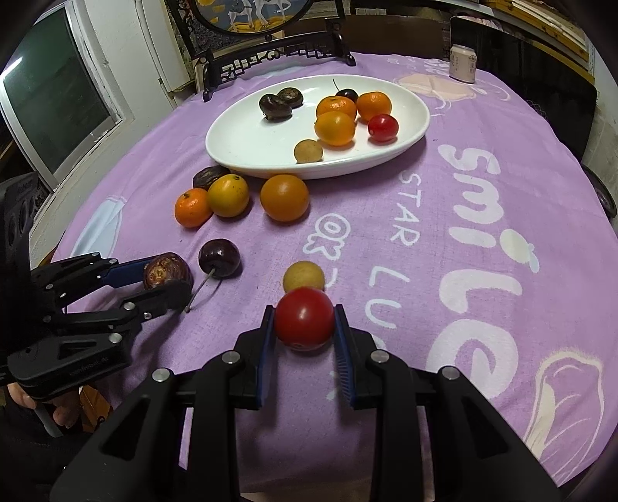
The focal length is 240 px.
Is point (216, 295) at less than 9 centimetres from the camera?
no
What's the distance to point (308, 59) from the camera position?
about 47.9 centimetres
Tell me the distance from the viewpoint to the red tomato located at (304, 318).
about 10.0 centimetres
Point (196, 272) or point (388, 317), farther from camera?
point (196, 272)
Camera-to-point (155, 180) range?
about 25.8 centimetres
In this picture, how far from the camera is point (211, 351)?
about 13.3 centimetres
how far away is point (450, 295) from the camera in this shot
about 12.7 centimetres
